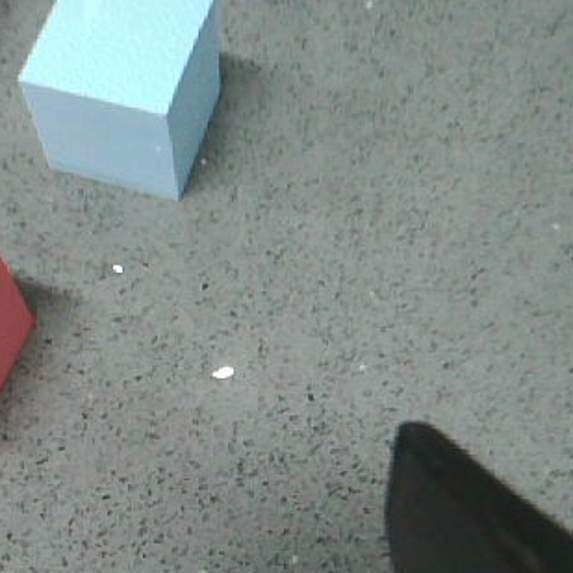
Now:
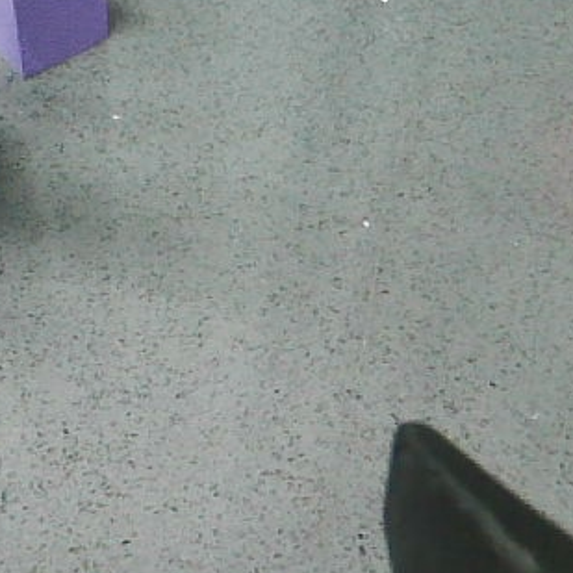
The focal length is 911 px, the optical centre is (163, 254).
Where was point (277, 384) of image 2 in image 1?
[571, 361]
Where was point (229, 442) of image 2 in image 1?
[509, 429]
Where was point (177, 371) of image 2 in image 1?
[444, 335]
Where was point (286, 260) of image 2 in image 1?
out of view
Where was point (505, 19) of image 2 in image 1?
out of view
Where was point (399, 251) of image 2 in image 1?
out of view
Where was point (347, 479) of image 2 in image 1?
out of view
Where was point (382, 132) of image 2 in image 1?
out of view
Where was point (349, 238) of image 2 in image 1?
out of view
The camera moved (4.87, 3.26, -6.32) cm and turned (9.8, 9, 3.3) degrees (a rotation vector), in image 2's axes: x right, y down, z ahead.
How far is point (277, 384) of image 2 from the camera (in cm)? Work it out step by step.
Same point in image 1: (571, 361)
Lens distortion: small
Without the rotation = (571, 361) rotated by (-9.8, -9, -3.3) degrees = (429, 494)
Shift in x = 429 - 277 = 152 px
Pixels from centre = 429 - 163 = 266 px
Depth = (focal length * move right - pixels from centre * move ahead) / shift = (911 * 4.87 - 266 * (-6.32)) / 152 = (4436.57 - (-1681.12)) / 152 = 6117.69 / 152 = 40.2 cm
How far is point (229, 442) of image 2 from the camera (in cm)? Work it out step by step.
Same point in image 1: (509, 429)
Lens distortion: small
Without the rotation = (509, 429) rotated by (-9.8, -9, -3.3) degrees = (379, 569)
Shift in x = 379 - 229 = 150 px
Pixels from centre = 379 - 163 = 216 px
Depth = (focal length * move right - pixels from centre * move ahead) / shift = (911 * 4.87 - 216 * (-6.32)) / 150 = (4436.57 - (-1365.12)) / 150 = 5801.69 / 150 = 38.7 cm
